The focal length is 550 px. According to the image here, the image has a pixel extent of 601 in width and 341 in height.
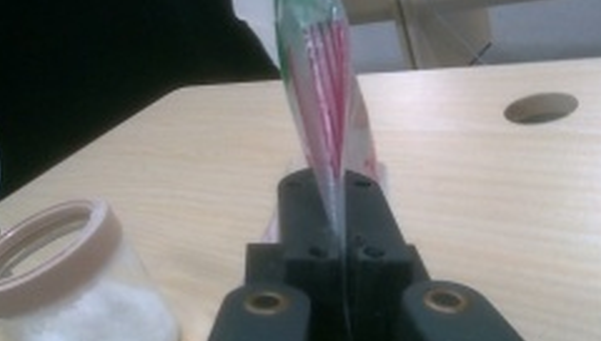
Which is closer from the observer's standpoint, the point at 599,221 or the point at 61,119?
the point at 599,221

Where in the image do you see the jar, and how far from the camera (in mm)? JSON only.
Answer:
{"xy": [73, 299], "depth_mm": 253}

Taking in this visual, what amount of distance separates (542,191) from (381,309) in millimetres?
280

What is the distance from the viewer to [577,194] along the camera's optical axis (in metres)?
0.314

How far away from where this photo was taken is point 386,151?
0.428 m

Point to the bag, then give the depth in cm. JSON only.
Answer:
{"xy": [319, 63], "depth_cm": 10.2}

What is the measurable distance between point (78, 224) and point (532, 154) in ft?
0.935

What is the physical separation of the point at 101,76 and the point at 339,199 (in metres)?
1.323

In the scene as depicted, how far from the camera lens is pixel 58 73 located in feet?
4.062

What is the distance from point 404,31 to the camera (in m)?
1.805

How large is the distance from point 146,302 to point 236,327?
24.5 cm

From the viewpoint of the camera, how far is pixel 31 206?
0.581 metres

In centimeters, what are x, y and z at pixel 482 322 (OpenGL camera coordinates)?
(2.2, -1.8, -6.6)

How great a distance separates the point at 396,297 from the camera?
0.259ft

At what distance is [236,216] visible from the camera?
1.369ft

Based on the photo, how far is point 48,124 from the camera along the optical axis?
4.019 ft

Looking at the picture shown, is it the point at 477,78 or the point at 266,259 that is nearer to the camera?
the point at 266,259

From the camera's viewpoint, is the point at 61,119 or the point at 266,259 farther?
the point at 61,119

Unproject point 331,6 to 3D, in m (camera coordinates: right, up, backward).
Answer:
(0.006, 0.031, -0.103)
